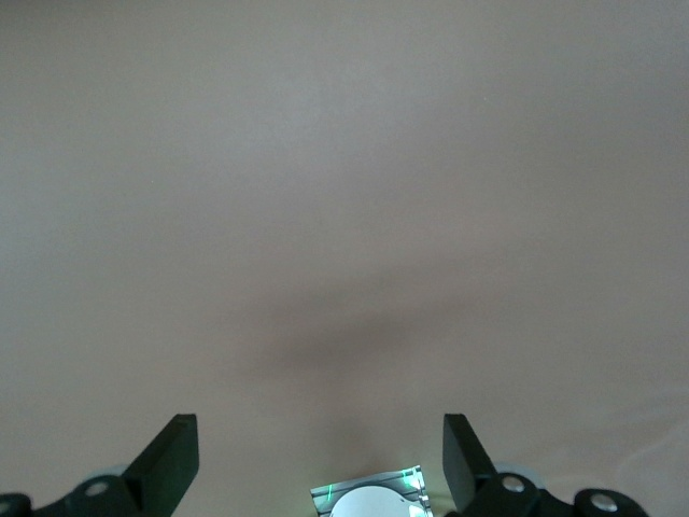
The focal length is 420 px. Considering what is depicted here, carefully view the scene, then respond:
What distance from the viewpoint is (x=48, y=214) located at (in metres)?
0.602

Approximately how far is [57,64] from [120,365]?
442mm

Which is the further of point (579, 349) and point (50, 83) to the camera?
point (579, 349)

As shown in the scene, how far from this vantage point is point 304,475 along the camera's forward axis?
0.702 metres

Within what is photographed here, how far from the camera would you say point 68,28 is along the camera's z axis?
55.1 centimetres

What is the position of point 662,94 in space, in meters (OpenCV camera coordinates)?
(0.443, -0.237, 0.582)

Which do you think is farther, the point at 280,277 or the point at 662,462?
the point at 662,462

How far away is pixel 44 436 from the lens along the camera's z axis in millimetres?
676

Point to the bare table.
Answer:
(346, 195)

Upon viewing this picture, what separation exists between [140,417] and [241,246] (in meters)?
0.334

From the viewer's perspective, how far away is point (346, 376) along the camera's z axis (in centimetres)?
66.4

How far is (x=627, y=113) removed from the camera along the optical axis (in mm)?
587

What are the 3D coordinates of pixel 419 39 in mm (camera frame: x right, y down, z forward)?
(97, -303, 562)

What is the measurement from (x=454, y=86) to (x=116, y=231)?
527 millimetres

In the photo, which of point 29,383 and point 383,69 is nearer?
point 383,69

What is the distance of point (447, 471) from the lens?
5.50 inches

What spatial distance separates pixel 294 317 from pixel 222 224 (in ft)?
0.576

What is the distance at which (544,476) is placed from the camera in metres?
0.710
